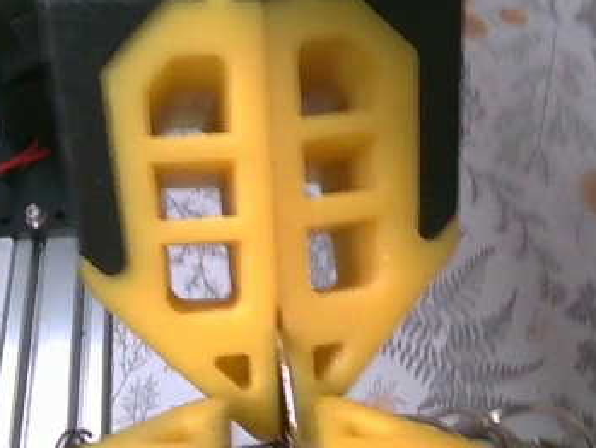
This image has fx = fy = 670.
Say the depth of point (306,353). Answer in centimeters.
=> 9.3 cm
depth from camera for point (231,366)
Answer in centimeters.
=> 9.4 cm
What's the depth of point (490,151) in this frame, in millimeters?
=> 458 mm
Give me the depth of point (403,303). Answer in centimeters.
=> 9.4 cm
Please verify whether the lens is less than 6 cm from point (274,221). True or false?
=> false
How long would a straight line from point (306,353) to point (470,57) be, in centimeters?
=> 45.7 cm
